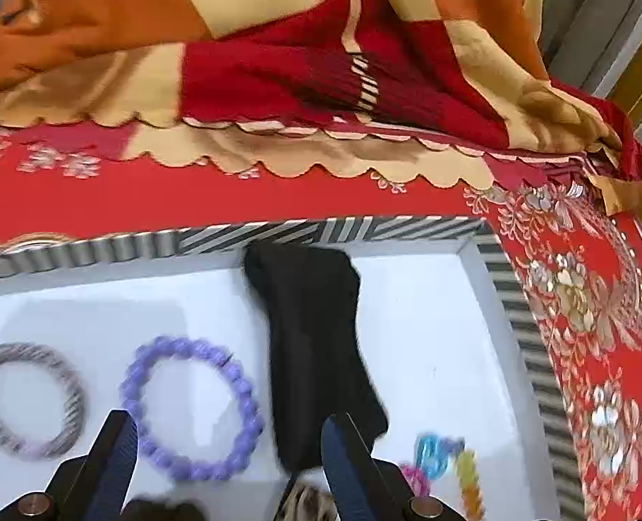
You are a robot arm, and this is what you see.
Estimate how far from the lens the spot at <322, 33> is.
~12.8 in.
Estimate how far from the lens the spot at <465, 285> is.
~10.5 in.
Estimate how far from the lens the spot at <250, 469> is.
~6.9 in.
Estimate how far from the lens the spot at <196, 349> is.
~7.6 in.
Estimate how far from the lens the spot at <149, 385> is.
~7.2 in.
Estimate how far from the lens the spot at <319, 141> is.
~11.6 in.
